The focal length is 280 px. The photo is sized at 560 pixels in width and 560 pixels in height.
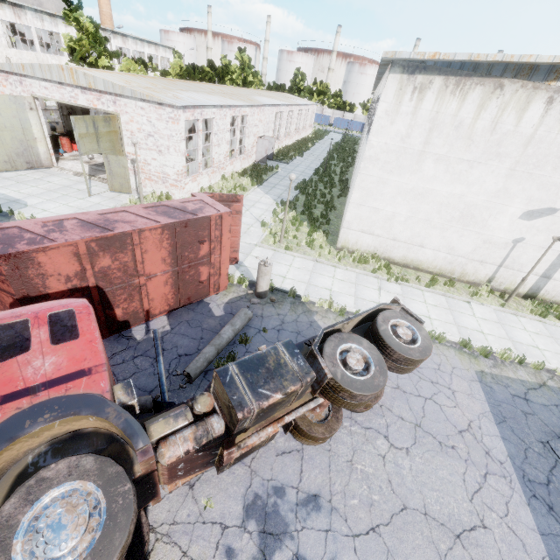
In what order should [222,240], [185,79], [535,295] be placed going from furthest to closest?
[185,79] > [535,295] > [222,240]

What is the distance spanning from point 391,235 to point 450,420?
8.57 meters

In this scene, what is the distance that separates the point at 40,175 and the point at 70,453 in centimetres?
1987

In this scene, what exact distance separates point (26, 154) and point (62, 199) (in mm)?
5499

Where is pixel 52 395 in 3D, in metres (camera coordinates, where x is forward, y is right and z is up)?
(3.44, -2.80, -1.42)

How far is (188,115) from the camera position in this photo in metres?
15.5

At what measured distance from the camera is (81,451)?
350cm

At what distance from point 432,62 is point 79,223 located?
1261cm

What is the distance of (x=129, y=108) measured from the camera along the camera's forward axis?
14.9 meters

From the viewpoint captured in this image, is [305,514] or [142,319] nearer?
[305,514]

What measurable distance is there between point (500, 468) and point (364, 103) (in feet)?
299

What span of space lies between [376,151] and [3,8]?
48804 millimetres

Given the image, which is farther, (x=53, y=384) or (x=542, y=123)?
(x=542, y=123)

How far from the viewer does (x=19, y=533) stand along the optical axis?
2.65 metres

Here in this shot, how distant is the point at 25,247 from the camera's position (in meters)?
5.68

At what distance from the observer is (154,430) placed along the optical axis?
12.6 ft

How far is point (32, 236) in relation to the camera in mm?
6023

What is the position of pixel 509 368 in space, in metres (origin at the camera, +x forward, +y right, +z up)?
(9.41, 7.72, -2.99)

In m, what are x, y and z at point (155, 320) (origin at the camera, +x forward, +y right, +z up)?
(8.77, -3.90, -1.27)

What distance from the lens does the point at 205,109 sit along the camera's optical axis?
1691 cm

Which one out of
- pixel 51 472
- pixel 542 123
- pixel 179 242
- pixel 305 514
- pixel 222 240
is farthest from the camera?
pixel 542 123

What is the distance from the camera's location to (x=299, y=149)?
36656 mm

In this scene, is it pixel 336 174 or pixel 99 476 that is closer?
pixel 99 476
